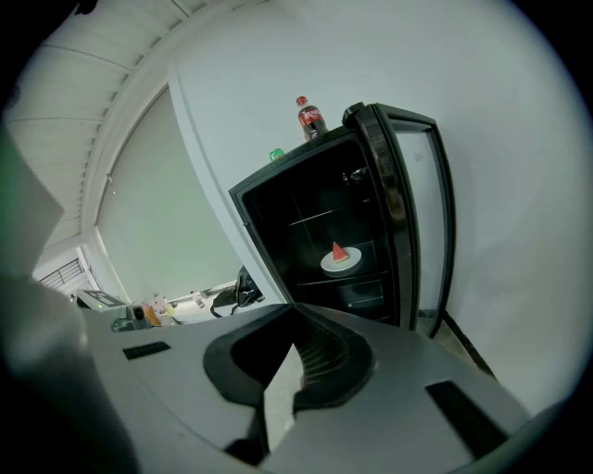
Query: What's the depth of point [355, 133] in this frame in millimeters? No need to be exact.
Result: 233
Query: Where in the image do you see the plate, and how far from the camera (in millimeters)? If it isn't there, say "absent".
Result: [330, 264], 538 mm
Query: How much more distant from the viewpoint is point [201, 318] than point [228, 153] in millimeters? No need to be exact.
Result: 501
